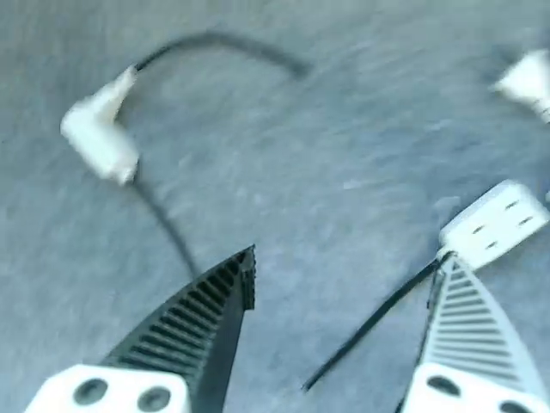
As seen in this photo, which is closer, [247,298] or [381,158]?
[247,298]

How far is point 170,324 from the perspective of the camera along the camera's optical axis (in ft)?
0.31

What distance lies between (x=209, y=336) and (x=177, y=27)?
0.768ft

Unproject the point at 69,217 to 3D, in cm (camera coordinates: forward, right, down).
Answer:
(31.3, -16.5, 0.7)

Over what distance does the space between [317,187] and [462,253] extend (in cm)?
9.6

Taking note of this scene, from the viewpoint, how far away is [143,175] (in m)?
0.29

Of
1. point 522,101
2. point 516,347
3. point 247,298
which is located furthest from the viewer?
point 522,101

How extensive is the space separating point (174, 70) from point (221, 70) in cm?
3.5

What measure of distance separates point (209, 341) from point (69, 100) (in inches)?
10.72

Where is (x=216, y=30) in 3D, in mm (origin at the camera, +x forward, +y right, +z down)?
(257, -39, -117)

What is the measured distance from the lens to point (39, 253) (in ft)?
1.07

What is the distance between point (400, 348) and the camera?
0.856 ft

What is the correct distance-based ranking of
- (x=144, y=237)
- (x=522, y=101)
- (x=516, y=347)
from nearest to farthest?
1. (x=516, y=347)
2. (x=522, y=101)
3. (x=144, y=237)

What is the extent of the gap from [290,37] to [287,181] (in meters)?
0.09

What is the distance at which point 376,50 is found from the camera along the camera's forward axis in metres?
0.24

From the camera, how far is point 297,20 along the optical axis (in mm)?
244

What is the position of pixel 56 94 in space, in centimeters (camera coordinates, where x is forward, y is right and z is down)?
(29.7, -16.7, -8.7)

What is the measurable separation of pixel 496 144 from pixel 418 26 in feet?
0.27

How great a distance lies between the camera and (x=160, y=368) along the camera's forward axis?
82 millimetres

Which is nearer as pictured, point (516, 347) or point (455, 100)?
point (516, 347)

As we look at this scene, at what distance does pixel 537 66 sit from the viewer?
0.695 feet

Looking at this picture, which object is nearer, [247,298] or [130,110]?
[247,298]

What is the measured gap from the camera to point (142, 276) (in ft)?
0.99
